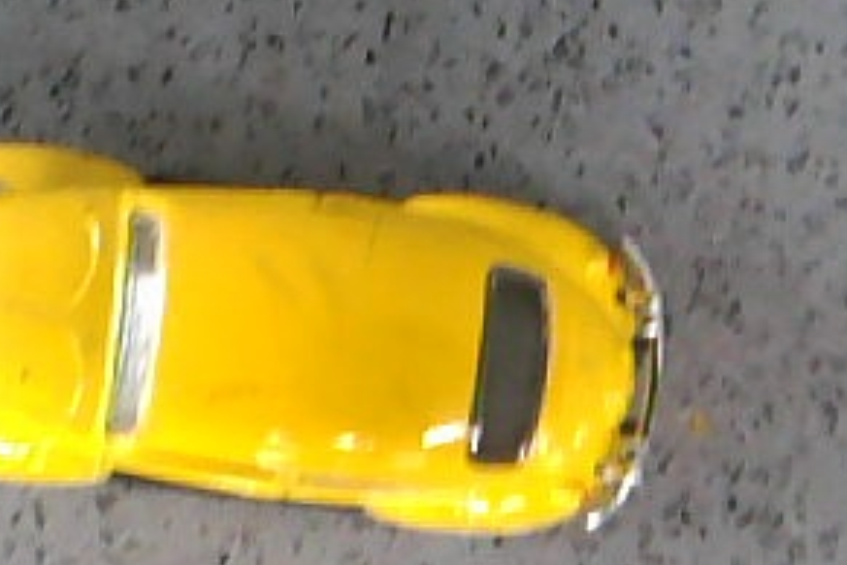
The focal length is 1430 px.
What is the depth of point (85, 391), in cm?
19.0
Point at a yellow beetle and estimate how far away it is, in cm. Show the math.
Position in the image: (280, 350)
Opposite edges: (253, 498), (288, 192)
Size in pixels = sqrt((288 - 253)**2 + (498 - 192)**2) = 308 px
Actual size ~ 4.1 cm
Distance = focal length * actual size / size in pixels = 1430 * 4.1 / 308 = 19.0 cm
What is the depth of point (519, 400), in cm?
18.9
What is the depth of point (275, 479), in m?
0.19
